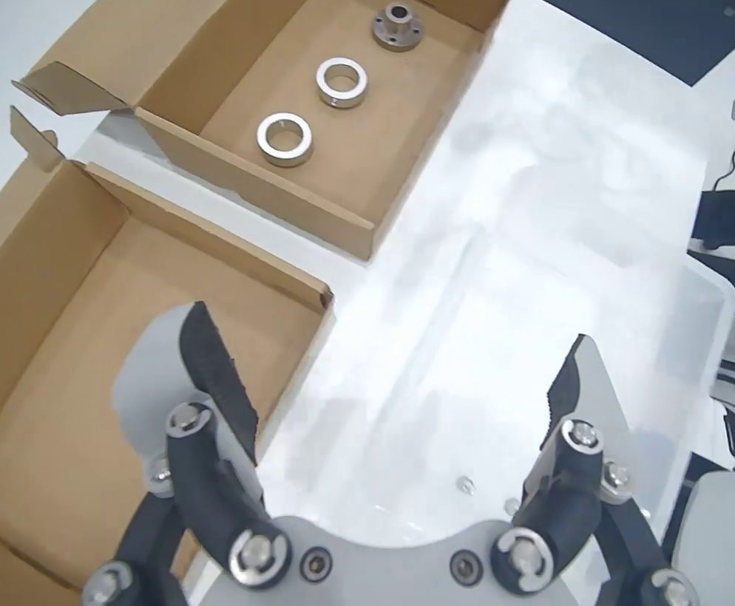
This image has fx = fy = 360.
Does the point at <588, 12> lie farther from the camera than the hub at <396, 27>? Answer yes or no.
Yes.
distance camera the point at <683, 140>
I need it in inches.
The camera is separated from the point at <683, 140> by 15.3 inches.
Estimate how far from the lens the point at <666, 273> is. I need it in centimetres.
The distance between the lens and the point at <666, 273> is 34.8 centimetres.
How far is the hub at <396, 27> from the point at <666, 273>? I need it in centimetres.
A straight line from the hub at <396, 27> to the point at <666, 273> would be 38.7 centimetres long.
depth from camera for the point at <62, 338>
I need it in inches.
In this image, the depth of the point at <62, 338> is roughly 11.9 inches.
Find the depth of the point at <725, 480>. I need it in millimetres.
Seen from the camera, the point at <725, 480> lies at a depth of 317 millimetres.
